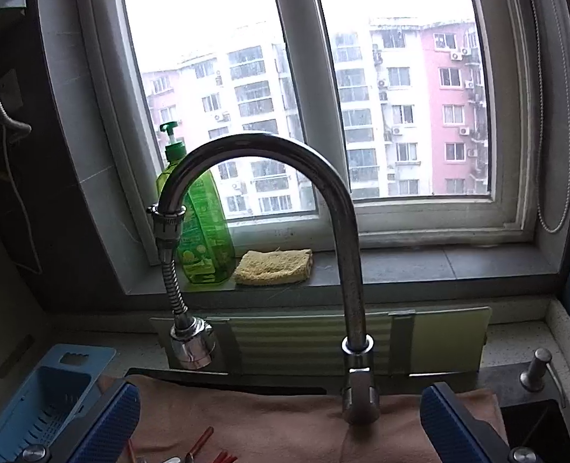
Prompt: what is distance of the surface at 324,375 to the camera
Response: 439mm from the camera.

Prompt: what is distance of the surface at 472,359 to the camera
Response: 382mm from the camera.

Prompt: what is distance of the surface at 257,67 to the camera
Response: 528mm from the camera.

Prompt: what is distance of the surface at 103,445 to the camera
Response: 70mm from the camera.

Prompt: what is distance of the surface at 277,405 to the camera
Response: 369mm from the camera.

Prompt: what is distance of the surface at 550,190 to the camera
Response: 431mm from the camera.

